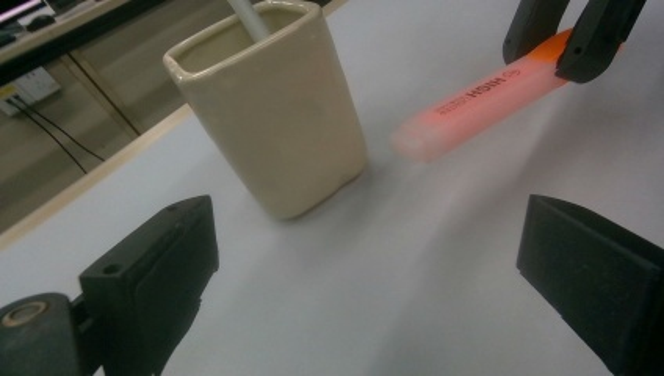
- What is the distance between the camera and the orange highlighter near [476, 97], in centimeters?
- roughly 14.9 centimeters
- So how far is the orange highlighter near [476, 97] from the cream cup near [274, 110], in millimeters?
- roughly 95 millimeters
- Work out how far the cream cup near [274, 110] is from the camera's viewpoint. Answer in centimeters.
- roughly 17.0 centimeters
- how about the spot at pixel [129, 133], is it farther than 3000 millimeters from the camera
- no
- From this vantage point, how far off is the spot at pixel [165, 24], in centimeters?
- roughly 135.8 centimeters
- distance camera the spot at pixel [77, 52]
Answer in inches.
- roughly 46.0 inches
